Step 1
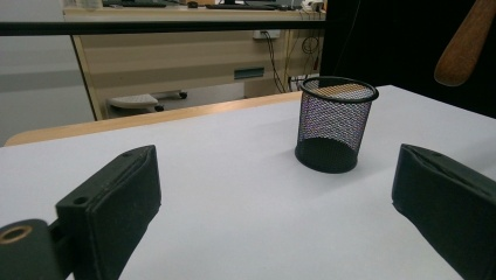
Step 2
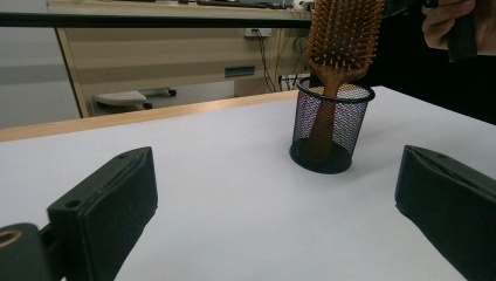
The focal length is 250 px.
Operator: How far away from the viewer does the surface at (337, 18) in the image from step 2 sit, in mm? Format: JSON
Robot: {"value_mm": 303}
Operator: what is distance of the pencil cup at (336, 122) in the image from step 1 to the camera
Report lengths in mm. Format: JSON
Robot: {"value_mm": 283}
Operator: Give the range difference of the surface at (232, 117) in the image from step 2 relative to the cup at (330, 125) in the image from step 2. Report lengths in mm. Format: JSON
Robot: {"value_mm": 156}
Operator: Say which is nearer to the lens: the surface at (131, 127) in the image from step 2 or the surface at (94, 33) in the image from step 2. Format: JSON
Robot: {"value": "surface at (131, 127) in the image from step 2"}
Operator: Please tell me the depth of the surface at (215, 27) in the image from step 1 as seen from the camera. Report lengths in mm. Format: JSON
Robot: {"value_mm": 1088}
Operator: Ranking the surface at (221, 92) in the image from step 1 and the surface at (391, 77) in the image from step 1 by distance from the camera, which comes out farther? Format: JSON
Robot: {"value": "surface at (221, 92) in the image from step 1"}
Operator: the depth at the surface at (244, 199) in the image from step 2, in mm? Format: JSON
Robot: {"value_mm": 264}
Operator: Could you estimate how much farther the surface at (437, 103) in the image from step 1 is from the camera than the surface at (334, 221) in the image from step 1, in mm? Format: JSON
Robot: {"value_mm": 300}
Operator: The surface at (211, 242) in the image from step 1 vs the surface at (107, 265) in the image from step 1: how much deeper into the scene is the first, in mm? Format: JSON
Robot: {"value_mm": 157}
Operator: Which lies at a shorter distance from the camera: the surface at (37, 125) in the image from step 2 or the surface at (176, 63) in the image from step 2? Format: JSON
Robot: {"value": "surface at (37, 125) in the image from step 2"}
